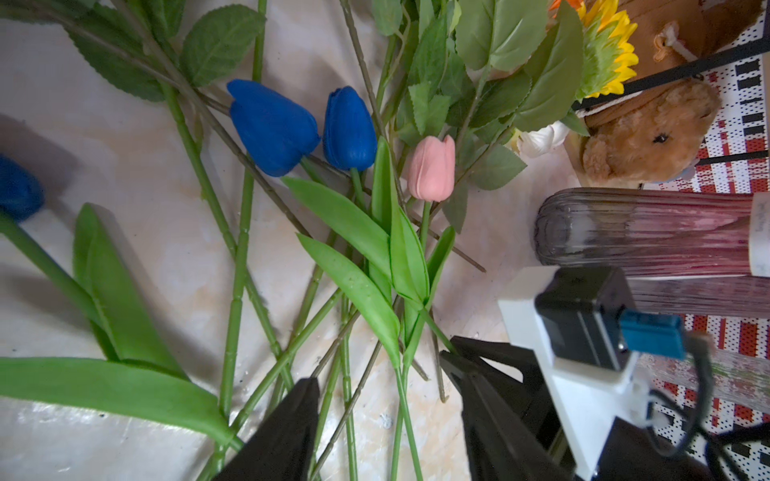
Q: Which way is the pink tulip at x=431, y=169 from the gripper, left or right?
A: right
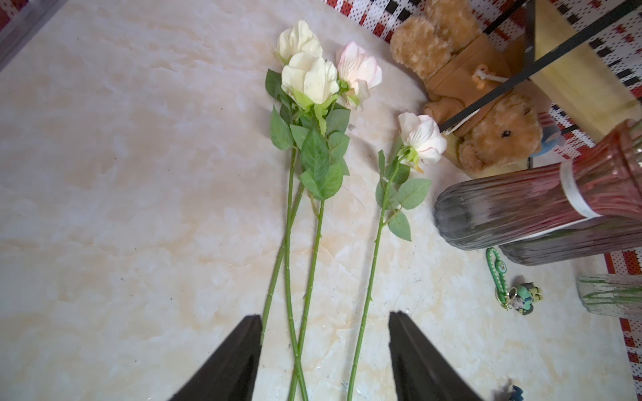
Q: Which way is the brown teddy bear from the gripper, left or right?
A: right
